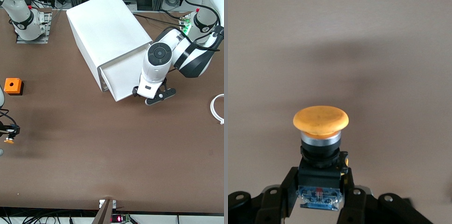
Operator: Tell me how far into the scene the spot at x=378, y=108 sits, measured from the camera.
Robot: Approximately 32.6 centimetres.
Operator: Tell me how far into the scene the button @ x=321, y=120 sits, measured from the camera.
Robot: Approximately 12.6 centimetres.
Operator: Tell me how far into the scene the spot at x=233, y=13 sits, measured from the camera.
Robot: Approximately 26.7 centimetres.
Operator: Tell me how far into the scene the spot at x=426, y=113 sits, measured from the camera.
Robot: Approximately 33.0 centimetres.
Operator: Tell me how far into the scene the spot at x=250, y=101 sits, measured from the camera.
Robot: Approximately 32.1 centimetres.
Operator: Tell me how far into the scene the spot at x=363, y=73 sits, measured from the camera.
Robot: Approximately 30.3 centimetres.
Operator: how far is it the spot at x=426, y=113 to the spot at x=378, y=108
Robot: Close to 8.8 centimetres.
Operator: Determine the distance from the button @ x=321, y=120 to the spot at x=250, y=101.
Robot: Roughly 24.6 centimetres.
